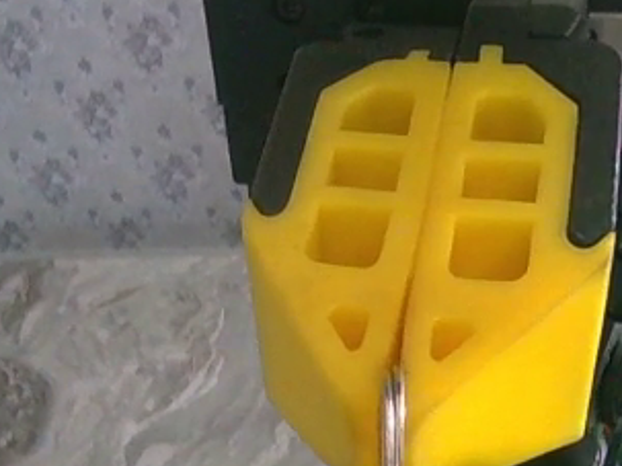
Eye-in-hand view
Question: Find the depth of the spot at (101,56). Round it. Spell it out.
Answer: Seventy-one centimetres

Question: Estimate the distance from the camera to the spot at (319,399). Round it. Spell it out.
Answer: Ten centimetres

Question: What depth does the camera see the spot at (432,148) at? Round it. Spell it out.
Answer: Eleven centimetres

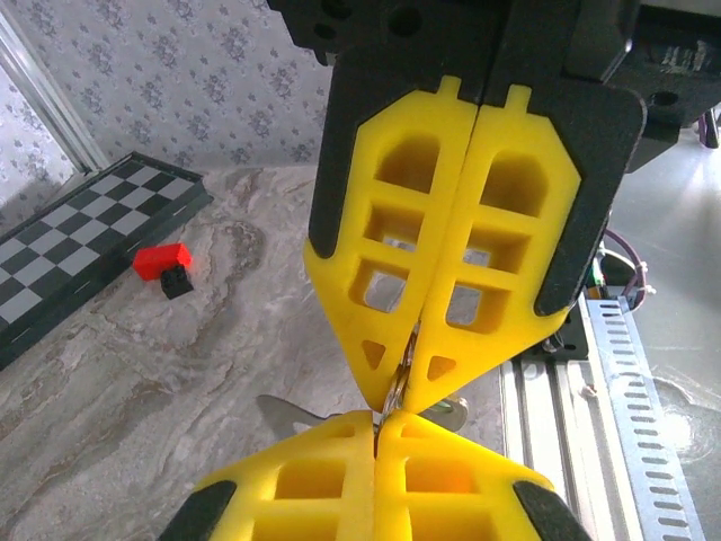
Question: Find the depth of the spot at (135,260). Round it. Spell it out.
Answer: Fifty-five centimetres

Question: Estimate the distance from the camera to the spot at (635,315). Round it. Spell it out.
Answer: Forty-three centimetres

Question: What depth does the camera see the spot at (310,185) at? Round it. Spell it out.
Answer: Sixty-six centimetres

